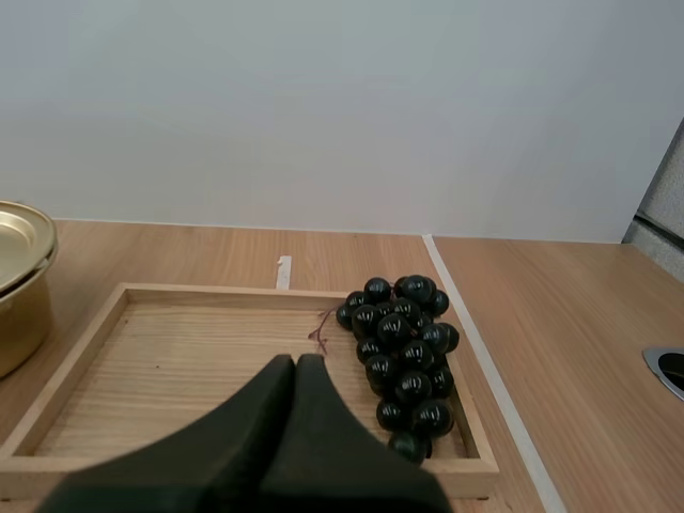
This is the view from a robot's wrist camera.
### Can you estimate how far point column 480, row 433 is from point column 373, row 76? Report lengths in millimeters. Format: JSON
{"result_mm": 325}

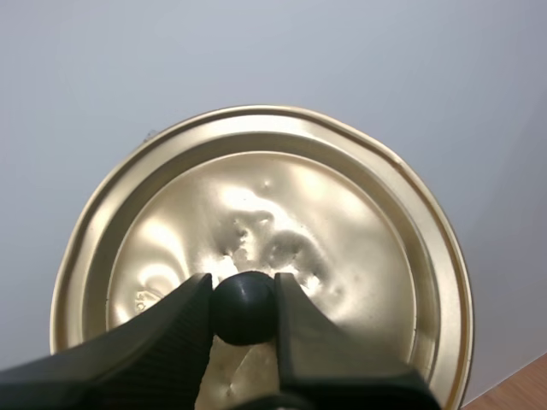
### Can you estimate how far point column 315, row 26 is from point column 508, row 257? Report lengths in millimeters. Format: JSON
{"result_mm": 409}

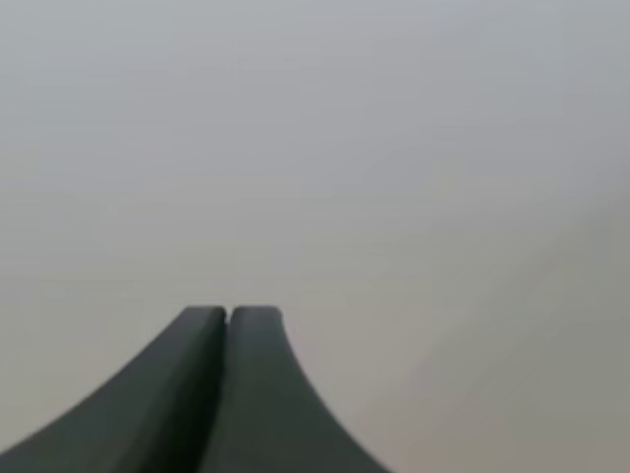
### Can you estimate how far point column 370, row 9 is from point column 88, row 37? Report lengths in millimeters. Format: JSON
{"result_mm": 180}

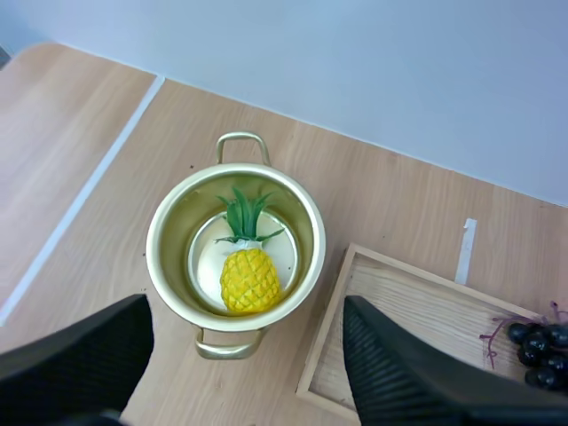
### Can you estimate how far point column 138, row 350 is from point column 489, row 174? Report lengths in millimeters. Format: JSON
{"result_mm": 437}

